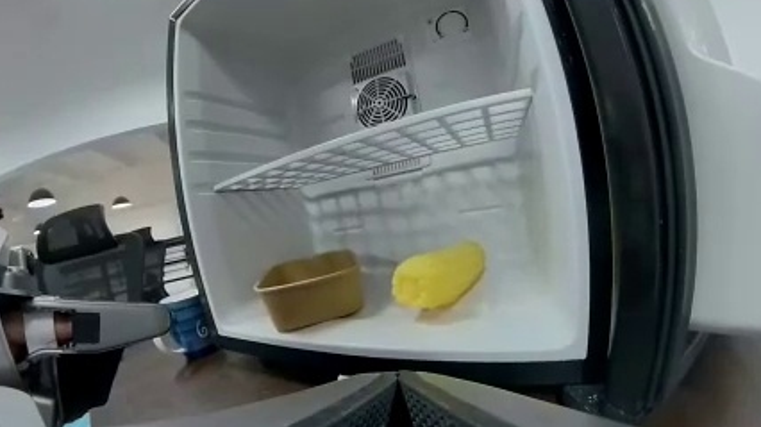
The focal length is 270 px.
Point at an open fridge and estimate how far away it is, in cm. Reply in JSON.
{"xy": [542, 95], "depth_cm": 15.2}
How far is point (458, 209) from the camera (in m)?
0.37
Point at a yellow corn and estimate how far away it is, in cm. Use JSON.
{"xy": [438, 274], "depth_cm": 22.8}
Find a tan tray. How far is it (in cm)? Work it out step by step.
Pixel: (313, 290)
Edges: (263, 303), (361, 277)
Size in the image = sqrt((361 - 263)^2 + (303 - 277)^2) = 101 px
Real size ≈ 10.3 cm
Depth = focal length * real size / size in the image = 270 * 10.3 / 101 = 27.5 cm
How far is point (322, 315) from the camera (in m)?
0.26
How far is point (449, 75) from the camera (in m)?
0.34
